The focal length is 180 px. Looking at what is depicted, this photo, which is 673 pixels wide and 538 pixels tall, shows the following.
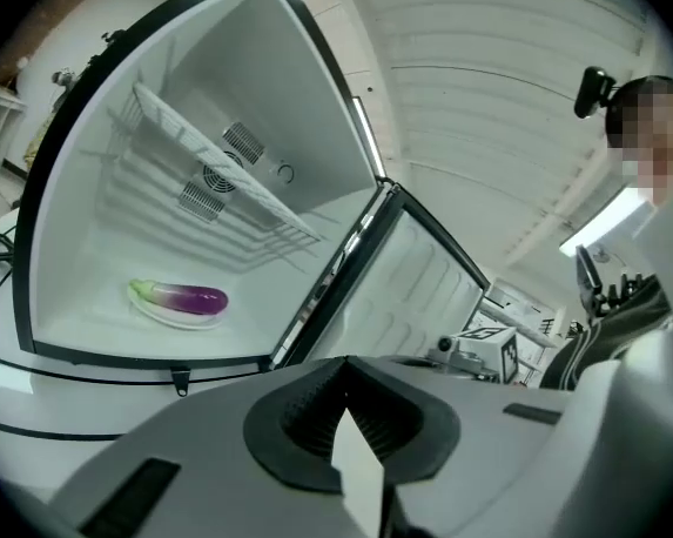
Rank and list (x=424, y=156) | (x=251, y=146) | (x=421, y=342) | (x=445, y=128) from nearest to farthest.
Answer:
(x=251, y=146) < (x=421, y=342) < (x=445, y=128) < (x=424, y=156)

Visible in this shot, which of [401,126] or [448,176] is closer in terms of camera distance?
[401,126]

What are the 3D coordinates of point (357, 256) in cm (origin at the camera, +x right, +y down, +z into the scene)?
(4.0, -2.3, 33.1)

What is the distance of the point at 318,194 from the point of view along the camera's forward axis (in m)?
0.41

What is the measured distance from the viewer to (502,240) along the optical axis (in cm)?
223.8

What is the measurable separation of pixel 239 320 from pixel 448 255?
0.51 metres

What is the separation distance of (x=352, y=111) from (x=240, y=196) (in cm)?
28.2

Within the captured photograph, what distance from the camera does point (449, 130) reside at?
1.42m

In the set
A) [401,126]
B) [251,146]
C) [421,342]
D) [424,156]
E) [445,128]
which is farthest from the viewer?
[424,156]

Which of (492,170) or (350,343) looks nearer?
(350,343)

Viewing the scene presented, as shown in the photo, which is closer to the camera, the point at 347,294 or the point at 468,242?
the point at 347,294

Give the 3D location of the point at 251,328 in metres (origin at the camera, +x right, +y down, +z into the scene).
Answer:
(-0.185, 0.129, 0.357)

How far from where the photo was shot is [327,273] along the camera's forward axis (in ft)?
1.14

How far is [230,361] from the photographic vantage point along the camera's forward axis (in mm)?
265

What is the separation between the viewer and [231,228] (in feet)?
1.24

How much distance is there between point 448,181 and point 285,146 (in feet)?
8.55

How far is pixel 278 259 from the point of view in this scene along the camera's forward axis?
1.329ft

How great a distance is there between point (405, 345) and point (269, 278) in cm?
35.5

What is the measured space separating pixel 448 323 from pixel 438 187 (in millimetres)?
2666

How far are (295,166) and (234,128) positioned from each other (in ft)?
0.55

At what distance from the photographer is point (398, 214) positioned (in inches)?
13.38

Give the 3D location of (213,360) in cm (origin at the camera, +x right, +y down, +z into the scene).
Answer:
(-19.8, 14.5, 23.4)

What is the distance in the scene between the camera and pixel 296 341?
33.1cm
